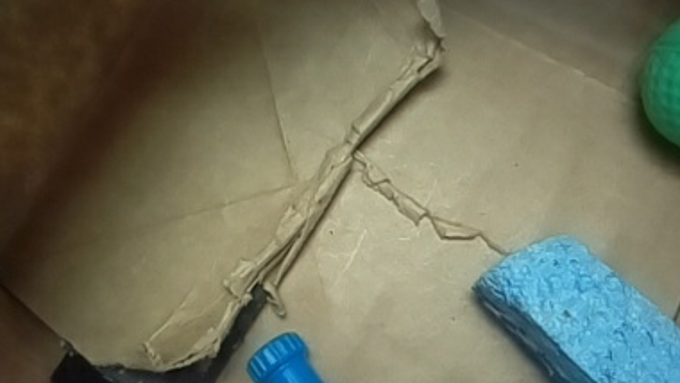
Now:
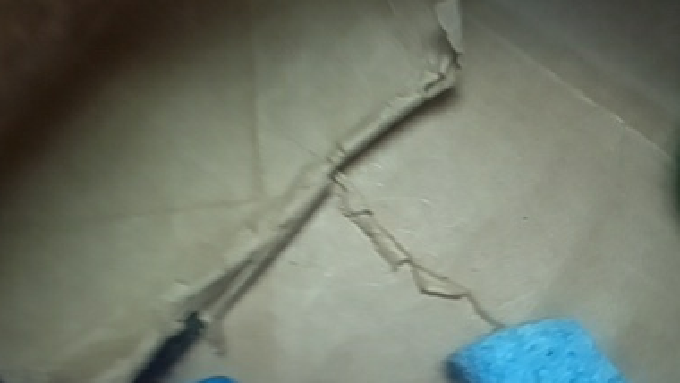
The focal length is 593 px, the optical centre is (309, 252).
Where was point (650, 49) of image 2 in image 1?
[595, 10]
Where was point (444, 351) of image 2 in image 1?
[469, 283]
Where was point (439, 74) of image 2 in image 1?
[427, 57]
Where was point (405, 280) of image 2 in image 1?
[427, 231]
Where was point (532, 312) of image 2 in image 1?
[535, 238]
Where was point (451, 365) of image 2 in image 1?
[478, 290]
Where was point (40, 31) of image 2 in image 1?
[77, 71]
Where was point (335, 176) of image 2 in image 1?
[354, 155]
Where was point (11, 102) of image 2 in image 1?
[62, 136]
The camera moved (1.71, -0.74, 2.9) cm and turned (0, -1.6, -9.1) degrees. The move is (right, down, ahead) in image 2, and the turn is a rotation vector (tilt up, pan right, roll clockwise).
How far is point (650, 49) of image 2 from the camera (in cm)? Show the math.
Same point in image 1: (595, 10)
Lens distortion: too large to triangulate
Depth ≈ 14.7 cm
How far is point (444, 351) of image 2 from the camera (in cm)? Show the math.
Same point in image 1: (469, 283)
Lens distortion: small
Corrected for the turn = (469, 283) rotated by (0, 1.6, 9.1) degrees = (480, 310)
Parallax in y = 310 - 351 = -41 px
Pixels from centre = 310 - 252 = 58 px
Depth = (focal length × move down - pixels from centre × move ahead) / parallax = (593 × (-0.74) - 58 × 2.9) / (-41) = (-438.82 - 168.2) / (-41) = -607.02 / (-41) = 14.8 cm
